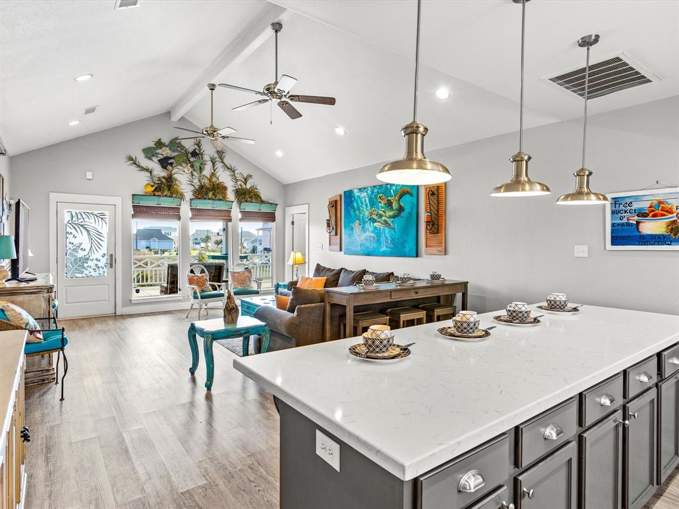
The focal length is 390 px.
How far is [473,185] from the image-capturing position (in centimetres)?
518

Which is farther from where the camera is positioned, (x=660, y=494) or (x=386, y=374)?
(x=660, y=494)

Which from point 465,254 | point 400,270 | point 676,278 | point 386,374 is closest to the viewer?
point 386,374

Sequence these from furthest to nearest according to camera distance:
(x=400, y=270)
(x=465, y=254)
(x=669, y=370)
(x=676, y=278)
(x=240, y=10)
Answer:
(x=400, y=270), (x=465, y=254), (x=240, y=10), (x=676, y=278), (x=669, y=370)

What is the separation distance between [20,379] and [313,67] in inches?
178

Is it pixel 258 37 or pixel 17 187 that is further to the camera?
pixel 17 187

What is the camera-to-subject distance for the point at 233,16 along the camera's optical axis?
420 centimetres

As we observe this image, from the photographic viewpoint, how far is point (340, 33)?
4.29 meters

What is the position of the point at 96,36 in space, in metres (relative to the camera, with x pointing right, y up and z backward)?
(-2.09, 1.87, -3.34)

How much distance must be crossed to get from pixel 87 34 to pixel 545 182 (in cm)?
469

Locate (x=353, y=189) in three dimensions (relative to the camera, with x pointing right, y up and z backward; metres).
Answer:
(0.25, 1.19, -7.08)

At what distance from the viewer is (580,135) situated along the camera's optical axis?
4055 millimetres

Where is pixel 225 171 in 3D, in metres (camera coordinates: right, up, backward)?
(-2.43, 1.78, -8.30)

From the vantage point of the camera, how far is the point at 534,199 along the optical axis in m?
4.46

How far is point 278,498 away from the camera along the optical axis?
207 cm

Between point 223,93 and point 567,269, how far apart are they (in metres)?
5.61

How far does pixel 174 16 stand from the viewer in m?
3.67

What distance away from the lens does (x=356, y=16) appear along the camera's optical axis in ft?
6.91

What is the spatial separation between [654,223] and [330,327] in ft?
10.6

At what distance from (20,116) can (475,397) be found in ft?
18.2

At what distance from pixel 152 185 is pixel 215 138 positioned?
300cm

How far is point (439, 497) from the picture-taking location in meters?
0.97

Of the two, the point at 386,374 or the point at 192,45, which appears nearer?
the point at 386,374
